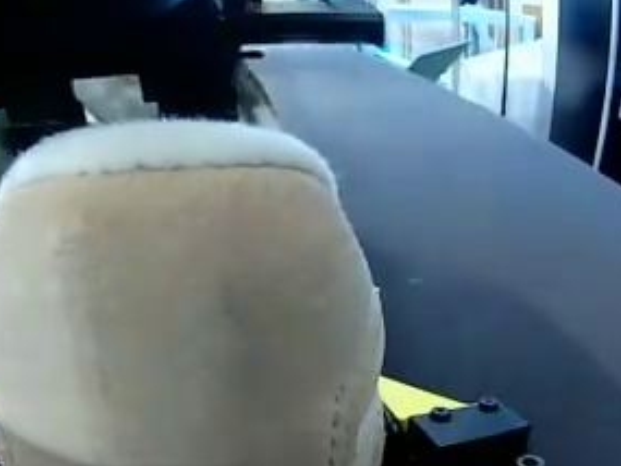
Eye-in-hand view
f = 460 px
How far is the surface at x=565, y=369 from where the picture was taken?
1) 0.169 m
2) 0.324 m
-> 1
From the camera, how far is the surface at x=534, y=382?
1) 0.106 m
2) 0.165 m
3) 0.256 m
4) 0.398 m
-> 2
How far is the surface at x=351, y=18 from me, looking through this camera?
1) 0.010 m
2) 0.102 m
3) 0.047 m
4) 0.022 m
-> 2
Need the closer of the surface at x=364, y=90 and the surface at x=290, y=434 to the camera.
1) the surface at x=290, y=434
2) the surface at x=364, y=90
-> 1
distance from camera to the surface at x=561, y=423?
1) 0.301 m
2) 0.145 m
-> 2
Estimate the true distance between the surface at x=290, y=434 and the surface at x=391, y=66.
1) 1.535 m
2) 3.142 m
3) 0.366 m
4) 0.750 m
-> 4
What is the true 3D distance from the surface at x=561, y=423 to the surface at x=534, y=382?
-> 0.023 m.
